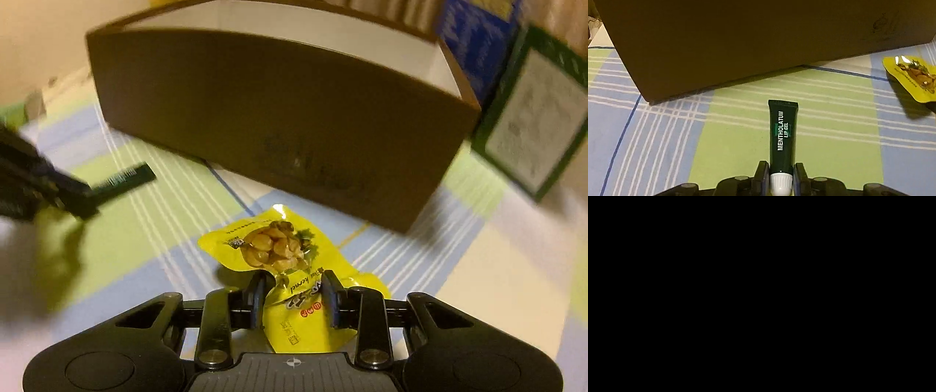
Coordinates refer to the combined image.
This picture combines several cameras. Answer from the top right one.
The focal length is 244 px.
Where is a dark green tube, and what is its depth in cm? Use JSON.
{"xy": [782, 137], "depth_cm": 15.9}
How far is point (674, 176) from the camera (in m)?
0.158
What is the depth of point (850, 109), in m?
0.203
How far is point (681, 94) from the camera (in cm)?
19.8
